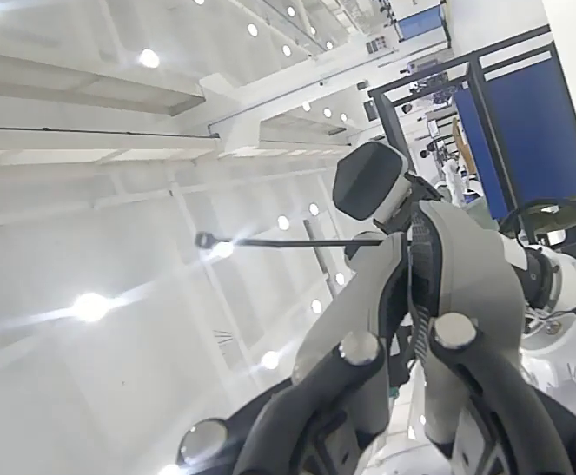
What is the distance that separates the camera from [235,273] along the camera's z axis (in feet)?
17.428

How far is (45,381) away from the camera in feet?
12.830

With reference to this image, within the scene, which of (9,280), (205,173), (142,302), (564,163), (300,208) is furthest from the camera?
(300,208)

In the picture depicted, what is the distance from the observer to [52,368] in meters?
3.963

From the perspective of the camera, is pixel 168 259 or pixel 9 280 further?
pixel 168 259

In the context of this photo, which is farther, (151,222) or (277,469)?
(151,222)

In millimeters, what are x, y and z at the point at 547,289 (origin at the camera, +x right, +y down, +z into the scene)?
(174, 35, 248)

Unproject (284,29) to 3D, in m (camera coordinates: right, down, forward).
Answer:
(-0.010, -3.282, 6.633)

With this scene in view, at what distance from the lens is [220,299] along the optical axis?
16.788 feet

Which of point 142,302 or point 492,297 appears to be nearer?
point 492,297

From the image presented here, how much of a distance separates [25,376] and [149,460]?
1.334 meters

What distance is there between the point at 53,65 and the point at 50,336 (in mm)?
2245

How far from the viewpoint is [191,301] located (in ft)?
16.138

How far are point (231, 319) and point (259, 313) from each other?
43.7 cm

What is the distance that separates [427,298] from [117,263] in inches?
186.44

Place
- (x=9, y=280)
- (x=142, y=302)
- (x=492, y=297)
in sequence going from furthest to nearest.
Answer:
(x=142, y=302) > (x=9, y=280) > (x=492, y=297)

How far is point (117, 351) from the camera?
4.236m

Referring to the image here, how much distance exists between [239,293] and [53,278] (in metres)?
1.914

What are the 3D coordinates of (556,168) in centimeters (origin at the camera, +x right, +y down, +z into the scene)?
(112.7, -29.8, 154.0)

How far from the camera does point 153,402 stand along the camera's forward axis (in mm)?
4386

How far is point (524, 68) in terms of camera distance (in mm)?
1525

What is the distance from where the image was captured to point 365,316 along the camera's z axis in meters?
0.098

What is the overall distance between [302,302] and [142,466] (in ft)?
9.051
